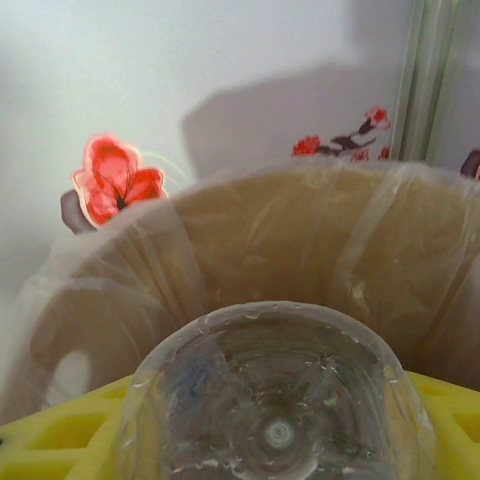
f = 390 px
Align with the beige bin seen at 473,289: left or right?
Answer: right
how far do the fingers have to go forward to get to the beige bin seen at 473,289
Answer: 3.8 in
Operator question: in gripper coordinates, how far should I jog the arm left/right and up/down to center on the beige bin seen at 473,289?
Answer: 3.9 in to the right and 1.2 in down
